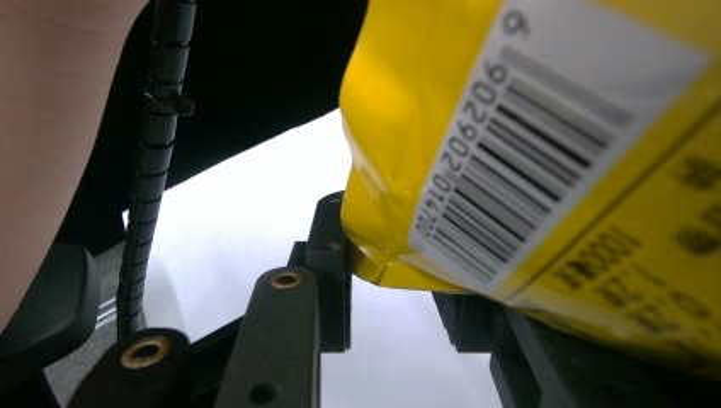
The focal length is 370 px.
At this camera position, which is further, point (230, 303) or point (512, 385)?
point (230, 303)

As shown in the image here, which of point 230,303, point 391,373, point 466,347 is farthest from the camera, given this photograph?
point 230,303

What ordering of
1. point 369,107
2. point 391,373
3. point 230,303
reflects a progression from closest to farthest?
point 369,107 < point 391,373 < point 230,303

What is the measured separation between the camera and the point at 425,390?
192mm

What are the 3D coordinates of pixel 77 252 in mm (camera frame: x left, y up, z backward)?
(177, -31, -229)

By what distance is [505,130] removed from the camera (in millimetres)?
47

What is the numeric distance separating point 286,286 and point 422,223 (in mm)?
29

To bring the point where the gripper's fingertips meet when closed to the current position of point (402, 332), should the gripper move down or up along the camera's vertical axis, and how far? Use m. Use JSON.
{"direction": "down", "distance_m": 0.069}

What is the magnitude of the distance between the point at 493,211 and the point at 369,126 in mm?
25

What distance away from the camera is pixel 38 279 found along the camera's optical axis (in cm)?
21.5

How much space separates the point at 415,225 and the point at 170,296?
251 millimetres

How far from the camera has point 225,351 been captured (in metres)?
0.068

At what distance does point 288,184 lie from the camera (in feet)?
1.066

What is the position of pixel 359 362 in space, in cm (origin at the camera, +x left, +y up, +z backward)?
(0.0, -9.0, -20.8)

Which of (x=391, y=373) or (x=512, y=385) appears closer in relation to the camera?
(x=512, y=385)

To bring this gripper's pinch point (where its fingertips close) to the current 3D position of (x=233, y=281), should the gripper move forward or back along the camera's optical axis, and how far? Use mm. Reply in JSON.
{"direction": "forward", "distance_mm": 150}

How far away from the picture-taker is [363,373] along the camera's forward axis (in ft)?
0.669

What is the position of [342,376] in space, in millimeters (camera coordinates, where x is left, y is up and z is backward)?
(10, -96, -204)

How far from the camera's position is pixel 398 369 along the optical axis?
20.2 cm

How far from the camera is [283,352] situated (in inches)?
2.21

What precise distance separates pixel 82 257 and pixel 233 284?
92mm

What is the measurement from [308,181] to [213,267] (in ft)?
0.346

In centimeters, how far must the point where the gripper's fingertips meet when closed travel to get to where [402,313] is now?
12.8

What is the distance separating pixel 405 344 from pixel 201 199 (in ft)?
0.730

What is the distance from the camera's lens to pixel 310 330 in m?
0.060

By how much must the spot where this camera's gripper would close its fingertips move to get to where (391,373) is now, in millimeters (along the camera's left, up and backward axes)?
(-9, -86, -89)

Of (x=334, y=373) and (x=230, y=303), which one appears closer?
(x=334, y=373)
